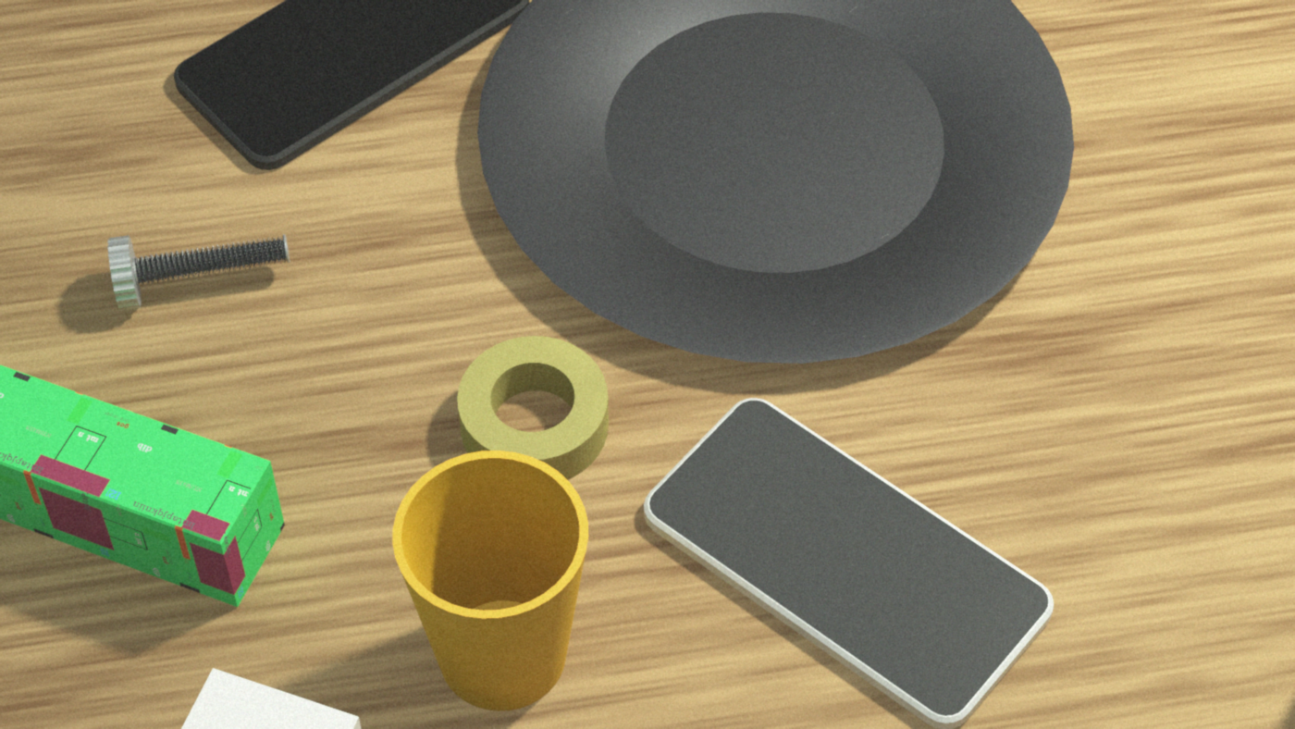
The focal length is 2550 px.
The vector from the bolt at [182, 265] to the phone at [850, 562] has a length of 11.4in.
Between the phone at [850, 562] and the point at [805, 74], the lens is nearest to the phone at [850, 562].
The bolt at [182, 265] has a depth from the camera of 39.6in.
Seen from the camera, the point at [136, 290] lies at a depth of 39.4in.
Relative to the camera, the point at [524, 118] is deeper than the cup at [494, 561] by 5.5in.
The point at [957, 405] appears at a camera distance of 38.8in.
